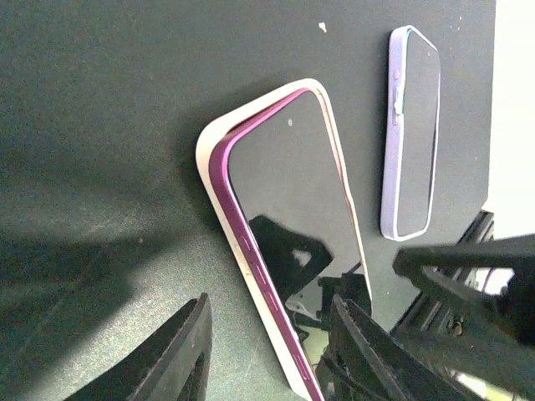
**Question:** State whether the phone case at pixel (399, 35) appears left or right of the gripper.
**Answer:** right

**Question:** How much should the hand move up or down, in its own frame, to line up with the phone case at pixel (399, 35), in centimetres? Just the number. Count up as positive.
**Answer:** 7.8

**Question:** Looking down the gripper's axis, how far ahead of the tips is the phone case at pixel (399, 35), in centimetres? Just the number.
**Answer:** 17.3

